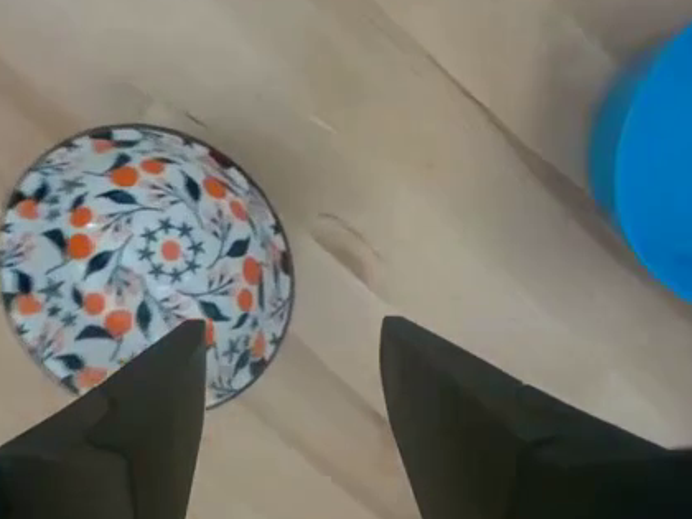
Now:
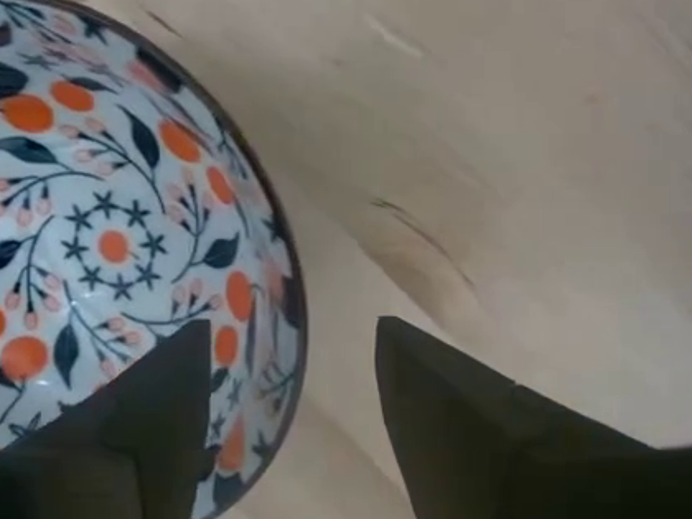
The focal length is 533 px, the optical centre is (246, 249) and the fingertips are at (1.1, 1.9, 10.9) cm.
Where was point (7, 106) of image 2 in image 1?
[113, 173]
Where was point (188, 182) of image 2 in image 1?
[218, 209]
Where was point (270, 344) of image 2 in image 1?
[274, 289]
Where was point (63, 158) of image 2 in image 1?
[140, 200]
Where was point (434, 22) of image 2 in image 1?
[344, 116]
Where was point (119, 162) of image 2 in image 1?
[175, 200]
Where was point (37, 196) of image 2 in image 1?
[123, 223]
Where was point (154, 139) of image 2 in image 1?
[198, 187]
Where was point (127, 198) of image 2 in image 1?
[179, 221]
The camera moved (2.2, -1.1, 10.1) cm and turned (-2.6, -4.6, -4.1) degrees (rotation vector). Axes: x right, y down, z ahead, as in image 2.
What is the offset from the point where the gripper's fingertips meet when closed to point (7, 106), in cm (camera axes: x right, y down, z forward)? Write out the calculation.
Match in image 1: (113, 173)
Lens distortion: small
With the camera's turn undone = (113, 173) rotated by (2.6, 4.6, 4.1) degrees = (163, 142)
Parallax in x = 163 - 7 = 156 px
Pixels from centre = 163 - 246 = -83 px
Depth = (focal length * move right - pixels from centre * move ahead) / parallax = (533 * 2.2 - (-83) * 10.1) / 156 = (1172.6 - (-838.3)) / 156 = 2010.9 / 156 = 12.9 cm
Right of the camera = (x - centre x) * depth / focal length = (7 - 246) * 12.9 / 533 = -5.8 cm
Down from the camera = (y - centre y) * depth / focal length = (106 - 249) * 12.9 / 533 = -3.5 cm
Offset = (right, down, depth) - fingertips = (-5.8, -3.5, 12.9) - (1.1, 1.9, 10.9) = (-6.9, -5.4, 2.0) cm
If I closed now, would that point be between the fingertips? no
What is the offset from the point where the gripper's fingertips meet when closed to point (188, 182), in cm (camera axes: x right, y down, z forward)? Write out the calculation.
Match in image 1: (218, 209)
Lens distortion: small
With the camera's turn undone = (218, 209) rotated by (2.6, 4.6, 4.1) degrees = (265, 184)
Parallax in x = 265 - 188 = 77 px
Pixels from centre = 265 - 246 = 19 px
Depth = (focal length * move right - pixels from centre * move ahead) / parallax = (533 * 2.2 - 19 * 10.1) / 77 = (1172.6 - 191.9) / 77 = 980.7 / 77 = 12.7 cm
Right of the camera = (x - centre x) * depth / focal length = (188 - 246) * 12.7 / 533 = -1.4 cm
Down from the camera = (y - centre y) * depth / focal length = (182 - 249) * 12.7 / 533 = -1.6 cm
Offset = (right, down, depth) - fingertips = (-1.4, -1.6, 12.7) - (1.1, 1.9, 10.9) = (-2.5, -3.5, 1.8) cm
If I closed now, would that point be between the fingertips? no
